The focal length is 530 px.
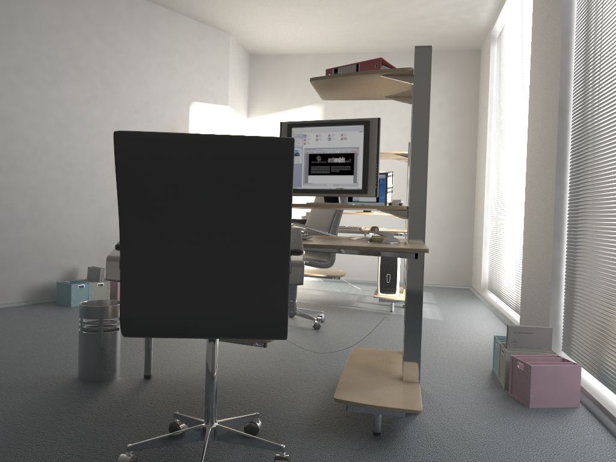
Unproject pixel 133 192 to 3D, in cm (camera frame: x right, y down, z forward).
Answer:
(-48, -11, 147)

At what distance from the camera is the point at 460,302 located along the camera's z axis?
5.52m

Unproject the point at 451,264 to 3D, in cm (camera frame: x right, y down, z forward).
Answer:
(182, 43, 677)

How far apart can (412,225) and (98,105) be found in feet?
12.8

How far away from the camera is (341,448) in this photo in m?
1.92

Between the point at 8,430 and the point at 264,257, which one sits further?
the point at 8,430

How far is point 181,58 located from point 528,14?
3508 millimetres

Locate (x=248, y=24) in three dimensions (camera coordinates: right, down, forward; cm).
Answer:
(-68, -234, 605)

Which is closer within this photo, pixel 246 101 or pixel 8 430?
pixel 8 430

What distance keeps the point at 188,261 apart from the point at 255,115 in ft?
19.4

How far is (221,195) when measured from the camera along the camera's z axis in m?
1.49

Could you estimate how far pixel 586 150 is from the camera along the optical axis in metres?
2.84

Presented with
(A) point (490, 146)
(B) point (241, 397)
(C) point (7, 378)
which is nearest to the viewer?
(B) point (241, 397)

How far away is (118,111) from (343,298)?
9.60 ft

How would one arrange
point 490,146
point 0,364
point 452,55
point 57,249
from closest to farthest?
point 0,364, point 57,249, point 490,146, point 452,55

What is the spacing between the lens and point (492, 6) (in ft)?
17.5

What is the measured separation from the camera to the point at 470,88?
669 cm

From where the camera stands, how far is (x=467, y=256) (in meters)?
6.74

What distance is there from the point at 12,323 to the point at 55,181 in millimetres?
1444

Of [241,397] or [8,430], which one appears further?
[241,397]

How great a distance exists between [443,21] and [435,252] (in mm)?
2749

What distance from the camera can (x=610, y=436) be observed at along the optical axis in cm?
211

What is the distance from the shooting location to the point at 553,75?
3.30m
